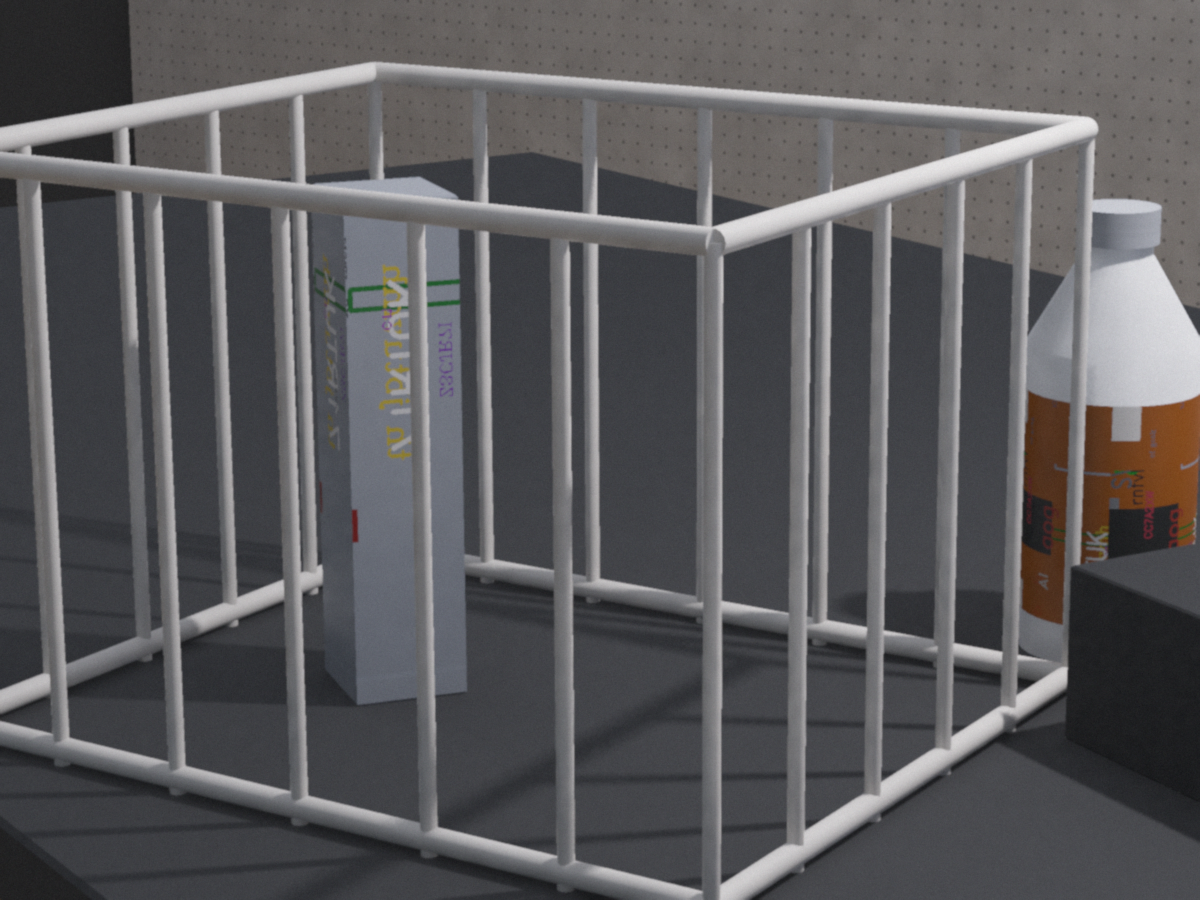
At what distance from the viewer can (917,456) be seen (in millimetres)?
1401

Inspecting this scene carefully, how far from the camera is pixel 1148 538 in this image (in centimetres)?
108.9

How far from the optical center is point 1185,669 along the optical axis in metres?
0.966

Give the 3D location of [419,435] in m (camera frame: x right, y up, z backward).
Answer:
(-0.054, 0.004, -0.895)

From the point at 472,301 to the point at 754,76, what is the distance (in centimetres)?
256.9

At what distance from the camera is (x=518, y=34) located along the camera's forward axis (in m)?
4.518

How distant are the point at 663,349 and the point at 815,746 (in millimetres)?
625

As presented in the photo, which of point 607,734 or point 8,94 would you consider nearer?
point 607,734

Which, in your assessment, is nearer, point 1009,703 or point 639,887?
point 639,887

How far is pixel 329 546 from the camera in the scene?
3.546 ft

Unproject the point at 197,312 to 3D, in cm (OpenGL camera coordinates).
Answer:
(-23.1, 7.9, -173.1)

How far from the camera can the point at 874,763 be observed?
95.0 cm

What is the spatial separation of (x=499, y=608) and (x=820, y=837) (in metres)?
0.282

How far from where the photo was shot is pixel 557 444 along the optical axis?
867mm

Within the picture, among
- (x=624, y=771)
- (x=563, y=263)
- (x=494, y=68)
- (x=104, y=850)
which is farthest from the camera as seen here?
(x=494, y=68)

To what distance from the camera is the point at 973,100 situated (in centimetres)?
405.8

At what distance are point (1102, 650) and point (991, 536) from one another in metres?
0.269

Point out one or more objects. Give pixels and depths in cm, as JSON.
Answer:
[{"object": "box", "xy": [382, 452], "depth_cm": 104.6}]
